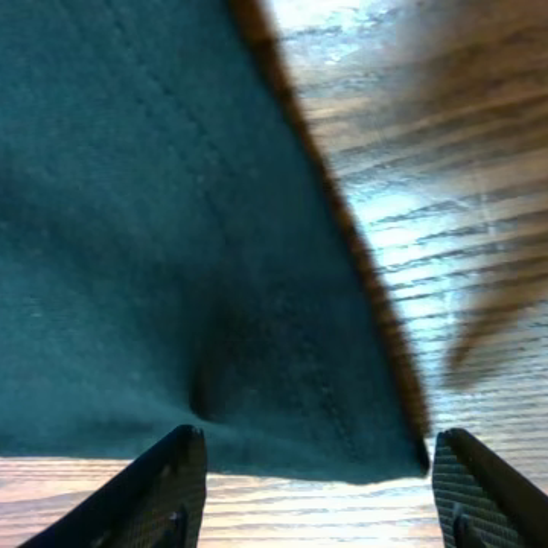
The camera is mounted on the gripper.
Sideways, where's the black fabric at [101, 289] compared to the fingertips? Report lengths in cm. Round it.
4 centimeters left
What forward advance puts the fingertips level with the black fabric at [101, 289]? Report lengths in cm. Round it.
2 centimeters
